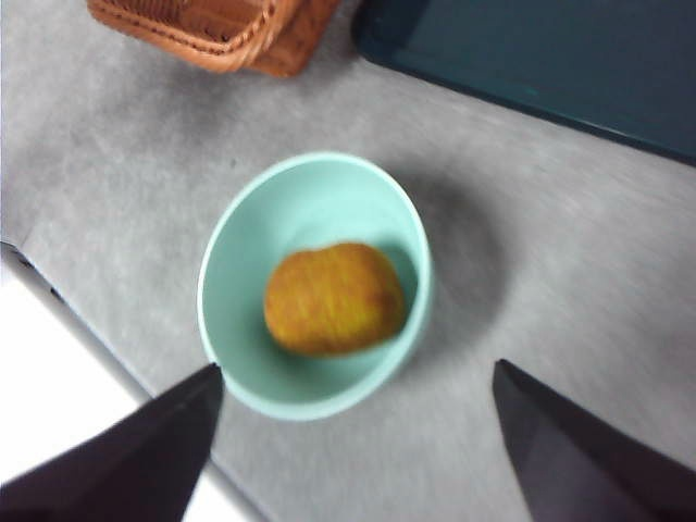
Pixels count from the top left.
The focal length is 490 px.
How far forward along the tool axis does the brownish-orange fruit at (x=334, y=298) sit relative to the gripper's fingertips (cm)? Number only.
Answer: 9.9
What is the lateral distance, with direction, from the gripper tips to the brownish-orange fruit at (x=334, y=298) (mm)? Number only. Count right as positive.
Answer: -11
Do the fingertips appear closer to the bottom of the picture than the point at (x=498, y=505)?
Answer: no
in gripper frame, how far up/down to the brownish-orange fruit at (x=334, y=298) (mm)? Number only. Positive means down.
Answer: 26
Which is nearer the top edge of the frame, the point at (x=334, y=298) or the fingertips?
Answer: the point at (x=334, y=298)
